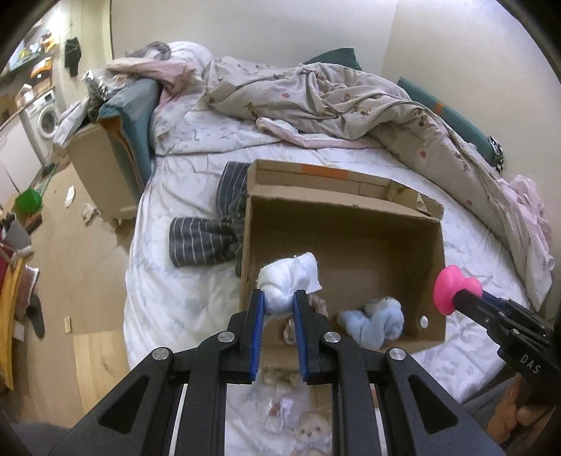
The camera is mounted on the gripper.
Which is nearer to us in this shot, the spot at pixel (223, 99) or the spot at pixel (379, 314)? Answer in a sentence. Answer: Pretty sure it's the spot at pixel (379, 314).
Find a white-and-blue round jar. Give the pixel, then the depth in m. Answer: This image doesn't seem to have a white-and-blue round jar in it.
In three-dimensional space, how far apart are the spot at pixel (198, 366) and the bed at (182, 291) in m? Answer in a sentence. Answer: That's roughly 0.279 metres.
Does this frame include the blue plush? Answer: yes
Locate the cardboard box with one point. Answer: (350, 224)
